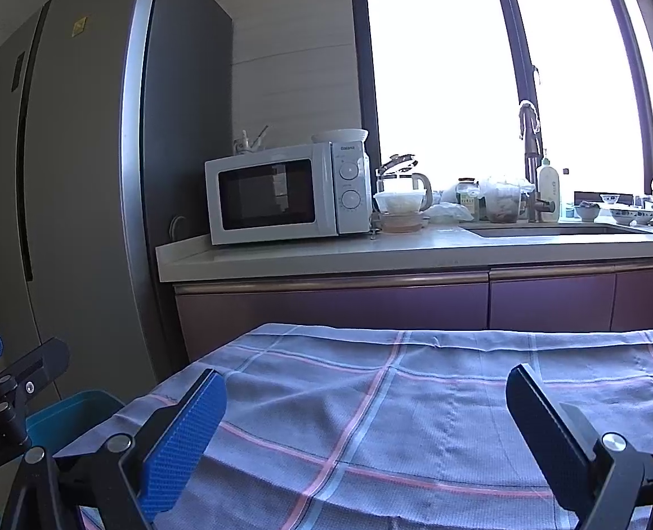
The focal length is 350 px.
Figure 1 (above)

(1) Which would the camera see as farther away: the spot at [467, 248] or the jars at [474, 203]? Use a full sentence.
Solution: When the spot at [467, 248] and the jars at [474, 203] are compared by camera distance, the farther is the jars at [474, 203].
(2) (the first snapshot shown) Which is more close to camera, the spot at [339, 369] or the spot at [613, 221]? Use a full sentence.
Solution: Of the spot at [613, 221] and the spot at [339, 369], the one nearer the lens is the spot at [339, 369].
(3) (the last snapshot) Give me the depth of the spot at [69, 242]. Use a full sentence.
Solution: The depth at the spot at [69, 242] is 28.1 inches.
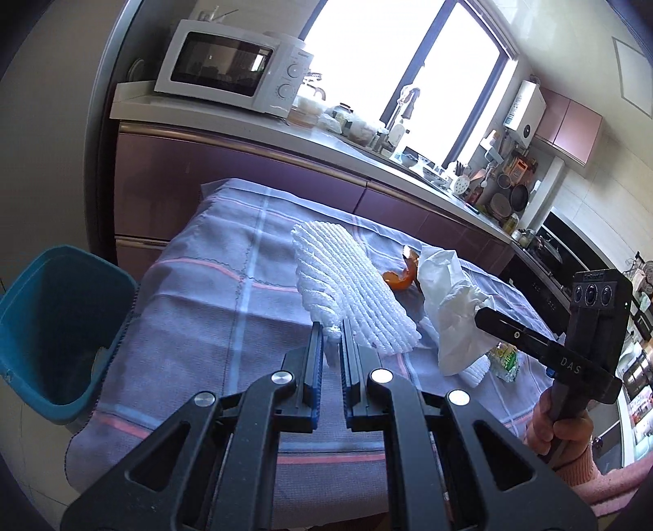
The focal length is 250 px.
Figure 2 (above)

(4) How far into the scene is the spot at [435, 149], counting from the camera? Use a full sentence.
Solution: The spot at [435, 149] sits 63.1 inches from the camera.
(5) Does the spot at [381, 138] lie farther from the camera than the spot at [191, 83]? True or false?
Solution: True
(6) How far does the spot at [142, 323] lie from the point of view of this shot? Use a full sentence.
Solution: The camera is separated from the spot at [142, 323] by 5.7 inches.
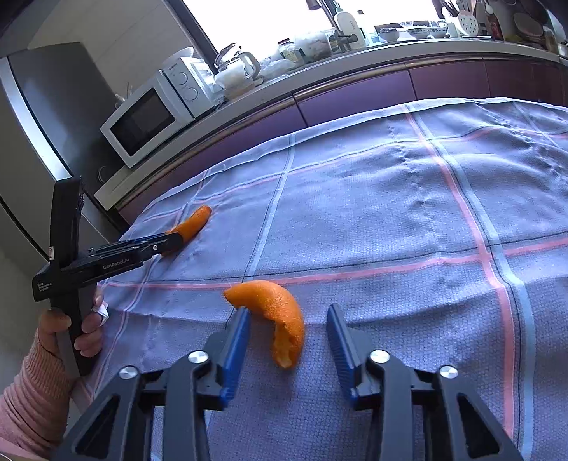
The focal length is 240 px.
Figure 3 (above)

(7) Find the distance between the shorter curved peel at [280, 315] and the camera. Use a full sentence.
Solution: The depth of the shorter curved peel at [280, 315] is 4.4 inches.
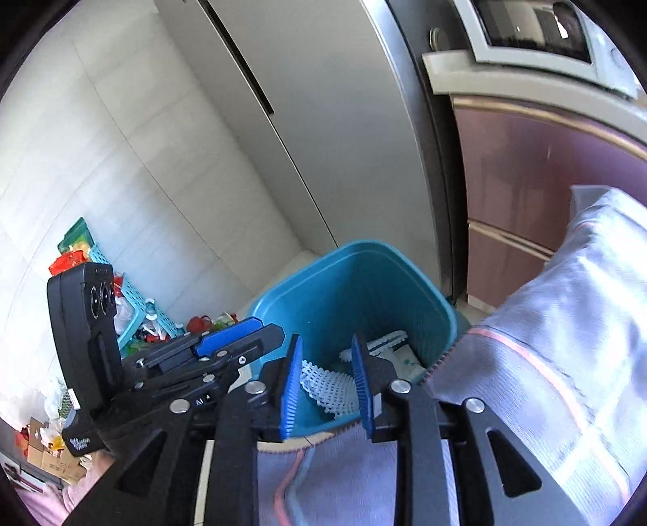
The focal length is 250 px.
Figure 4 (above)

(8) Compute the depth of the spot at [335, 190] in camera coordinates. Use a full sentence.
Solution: The spot at [335, 190] is at a depth of 30.1 inches.
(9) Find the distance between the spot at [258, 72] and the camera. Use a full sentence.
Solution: From the lens, the spot at [258, 72] is about 20.5 inches away.
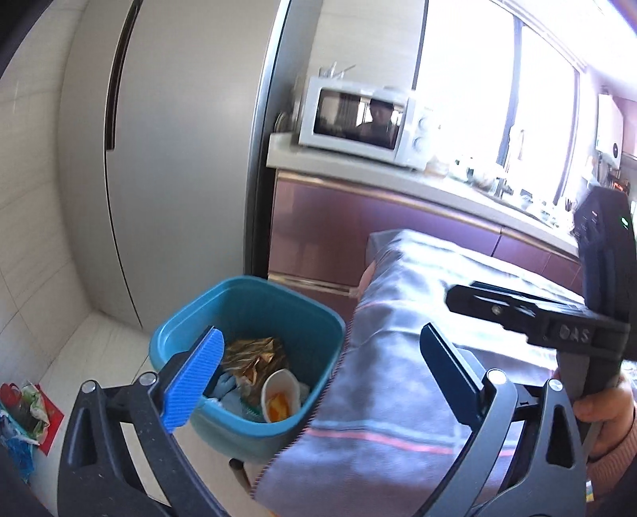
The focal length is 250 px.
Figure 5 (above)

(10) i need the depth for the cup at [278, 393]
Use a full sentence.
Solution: The cup at [278, 393] has a depth from the camera of 12.2 inches.
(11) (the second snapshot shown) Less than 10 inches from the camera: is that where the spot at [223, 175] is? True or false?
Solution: False
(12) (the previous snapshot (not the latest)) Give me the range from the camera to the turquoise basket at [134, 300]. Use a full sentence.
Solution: The photo places the turquoise basket at [134, 300] at a depth of 33.7 inches.
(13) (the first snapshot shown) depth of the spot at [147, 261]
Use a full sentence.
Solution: Relative to the camera, the spot at [147, 261] sits at a depth of 29.9 inches.
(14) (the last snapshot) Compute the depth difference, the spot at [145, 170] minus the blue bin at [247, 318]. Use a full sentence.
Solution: The spot at [145, 170] sits deeper in the scene than the blue bin at [247, 318], by 6.4 inches.
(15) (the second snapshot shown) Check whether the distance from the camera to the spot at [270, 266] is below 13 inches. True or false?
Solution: True
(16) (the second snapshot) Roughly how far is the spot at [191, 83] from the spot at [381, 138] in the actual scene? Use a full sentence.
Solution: In the real scene, the spot at [191, 83] and the spot at [381, 138] are separated by 37.5 inches, point to point.
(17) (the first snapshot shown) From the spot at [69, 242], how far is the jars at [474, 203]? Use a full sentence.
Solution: From the spot at [69, 242] to the jars at [474, 203] it is 51.0 inches.
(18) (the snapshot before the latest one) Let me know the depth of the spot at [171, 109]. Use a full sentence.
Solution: The camera sees the spot at [171, 109] at a depth of 30.1 inches.
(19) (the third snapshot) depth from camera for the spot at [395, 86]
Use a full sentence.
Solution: Along the camera's viewing axis, the spot at [395, 86] is 20.7 inches out.
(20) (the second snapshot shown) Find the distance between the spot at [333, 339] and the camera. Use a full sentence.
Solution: The z-distance from the camera to the spot at [333, 339] is 4.5 inches.
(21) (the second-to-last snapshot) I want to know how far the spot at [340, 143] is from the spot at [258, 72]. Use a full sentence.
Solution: The distance from the spot at [340, 143] to the spot at [258, 72] is 14.0 inches.
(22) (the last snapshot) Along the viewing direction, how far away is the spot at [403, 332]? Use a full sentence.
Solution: The camera is separated from the spot at [403, 332] by 8.8 inches.
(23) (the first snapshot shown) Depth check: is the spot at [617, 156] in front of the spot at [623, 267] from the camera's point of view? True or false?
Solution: False
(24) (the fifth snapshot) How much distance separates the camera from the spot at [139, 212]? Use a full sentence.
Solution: The camera is separated from the spot at [139, 212] by 22.8 inches.
